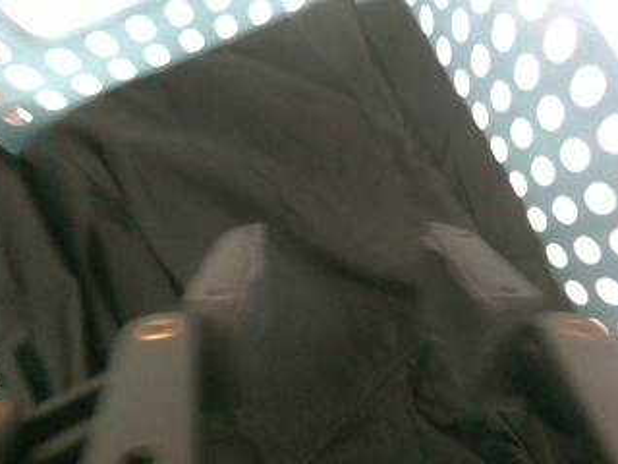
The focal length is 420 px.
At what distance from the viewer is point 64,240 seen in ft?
0.490

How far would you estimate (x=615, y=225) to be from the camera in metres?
0.126

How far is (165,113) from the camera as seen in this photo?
16.4 centimetres

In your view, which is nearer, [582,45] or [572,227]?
[582,45]

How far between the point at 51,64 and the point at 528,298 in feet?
0.529

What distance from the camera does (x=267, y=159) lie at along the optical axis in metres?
0.168

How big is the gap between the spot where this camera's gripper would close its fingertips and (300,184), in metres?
0.061

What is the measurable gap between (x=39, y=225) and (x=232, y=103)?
8.5 centimetres

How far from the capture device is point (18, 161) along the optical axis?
15.5cm

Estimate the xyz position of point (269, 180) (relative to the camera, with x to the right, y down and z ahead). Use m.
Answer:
(-0.016, -0.020, 0.166)

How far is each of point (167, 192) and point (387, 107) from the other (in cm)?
9.5

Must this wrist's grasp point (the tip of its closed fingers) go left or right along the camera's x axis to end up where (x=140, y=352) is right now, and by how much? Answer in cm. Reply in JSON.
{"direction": "left", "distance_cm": 3.4}

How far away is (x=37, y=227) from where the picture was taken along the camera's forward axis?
149 mm

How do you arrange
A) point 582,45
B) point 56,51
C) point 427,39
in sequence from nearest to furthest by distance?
point 582,45 → point 56,51 → point 427,39

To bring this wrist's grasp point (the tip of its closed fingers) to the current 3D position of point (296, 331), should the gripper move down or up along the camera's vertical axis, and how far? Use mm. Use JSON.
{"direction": "down", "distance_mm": 29}

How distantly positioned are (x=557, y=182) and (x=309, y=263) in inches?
3.54

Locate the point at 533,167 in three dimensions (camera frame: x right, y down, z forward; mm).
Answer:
(79, -23, 148)

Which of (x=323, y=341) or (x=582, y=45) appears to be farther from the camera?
(x=323, y=341)

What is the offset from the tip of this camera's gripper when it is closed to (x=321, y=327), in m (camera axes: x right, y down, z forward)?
(-0.003, 0.028, 0.043)

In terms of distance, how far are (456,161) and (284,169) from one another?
0.227 feet

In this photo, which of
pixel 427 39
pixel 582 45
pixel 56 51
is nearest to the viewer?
pixel 582 45

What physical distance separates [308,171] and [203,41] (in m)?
0.066

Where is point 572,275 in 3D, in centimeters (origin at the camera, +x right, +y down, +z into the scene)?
(9.6, 1.6, 15.3)

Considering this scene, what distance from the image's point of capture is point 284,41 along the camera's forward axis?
17.4 cm

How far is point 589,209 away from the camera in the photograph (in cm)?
13.3

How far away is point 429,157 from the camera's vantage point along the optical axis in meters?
0.171
